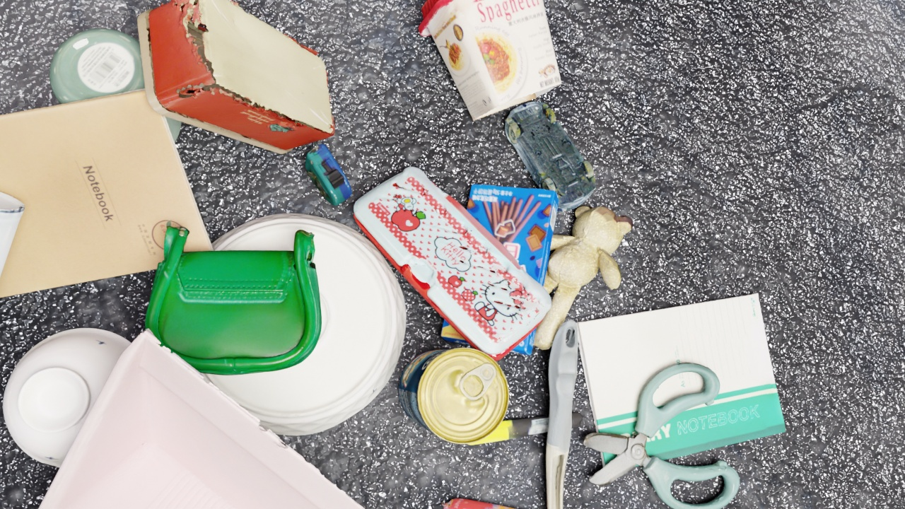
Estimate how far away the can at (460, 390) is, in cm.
56.7
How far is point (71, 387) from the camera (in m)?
0.496
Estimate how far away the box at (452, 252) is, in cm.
58.8
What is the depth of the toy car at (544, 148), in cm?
66.6
